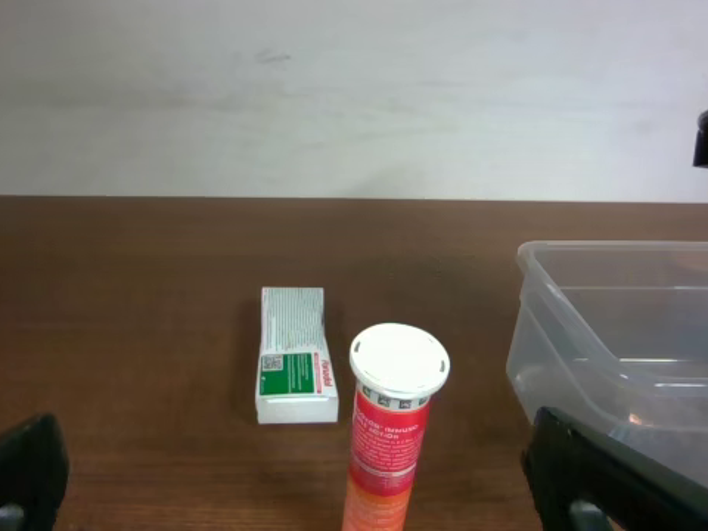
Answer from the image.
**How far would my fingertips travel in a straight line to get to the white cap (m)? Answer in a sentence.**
The white cap sits 0.075 m from the gripper's fingertips.

